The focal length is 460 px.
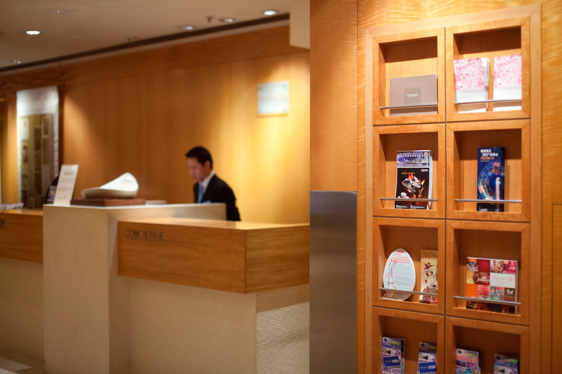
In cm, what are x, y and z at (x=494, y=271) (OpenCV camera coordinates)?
(84, 33, 181)

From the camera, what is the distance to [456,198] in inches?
74.1

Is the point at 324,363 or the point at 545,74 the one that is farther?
the point at 324,363

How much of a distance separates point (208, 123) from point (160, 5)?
1.44 m

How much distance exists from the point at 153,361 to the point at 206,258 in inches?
36.6

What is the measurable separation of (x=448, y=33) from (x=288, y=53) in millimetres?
3020

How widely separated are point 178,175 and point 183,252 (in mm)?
2953

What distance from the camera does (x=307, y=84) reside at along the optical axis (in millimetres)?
4559

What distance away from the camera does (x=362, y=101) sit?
2.06 meters

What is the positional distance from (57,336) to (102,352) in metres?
0.54

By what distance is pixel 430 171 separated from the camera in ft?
6.33

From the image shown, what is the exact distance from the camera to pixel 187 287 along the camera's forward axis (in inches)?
116

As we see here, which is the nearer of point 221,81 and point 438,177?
point 438,177

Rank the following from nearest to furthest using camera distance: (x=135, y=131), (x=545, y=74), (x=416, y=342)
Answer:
(x=545, y=74)
(x=416, y=342)
(x=135, y=131)

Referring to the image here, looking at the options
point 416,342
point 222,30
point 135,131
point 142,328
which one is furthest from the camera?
point 135,131

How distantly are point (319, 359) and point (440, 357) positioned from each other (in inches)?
22.1

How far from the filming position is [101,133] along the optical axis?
642cm

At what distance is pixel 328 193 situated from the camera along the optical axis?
214 centimetres

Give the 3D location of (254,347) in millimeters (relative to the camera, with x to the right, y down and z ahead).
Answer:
(-152, 929, 2646)

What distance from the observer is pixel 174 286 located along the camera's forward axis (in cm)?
301

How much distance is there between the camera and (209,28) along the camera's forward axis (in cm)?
517

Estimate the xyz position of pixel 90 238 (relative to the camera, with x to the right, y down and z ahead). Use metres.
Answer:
(-1.30, 0.35, 3.15)

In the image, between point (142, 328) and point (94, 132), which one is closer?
point (142, 328)
